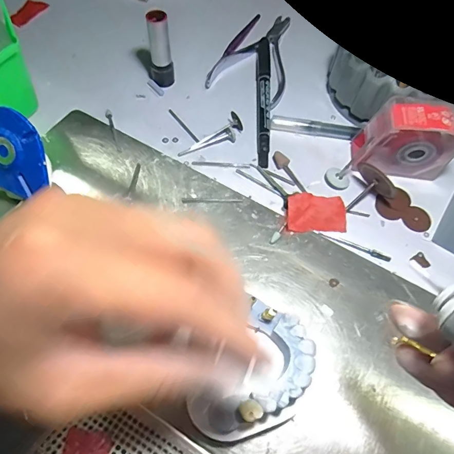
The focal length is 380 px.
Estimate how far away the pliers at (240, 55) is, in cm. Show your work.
Edges: (205, 87), (289, 17)
True span across the view ~ 9.9 cm
Apparent span = sqrt((289 - 205)**2 + (87 - 17)**2) = 109 px
Depth = focal length * true span / apparent span = 380 * 9.9 / 109 = 34.5 cm
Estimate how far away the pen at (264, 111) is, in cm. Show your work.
Edges: (263, 37), (263, 168)
True span across the view ~ 11.0 cm
Apparent span = 168 - 37 = 131 px
Depth = focal length * true span / apparent span = 380 * 11.0 / 131 = 31.9 cm
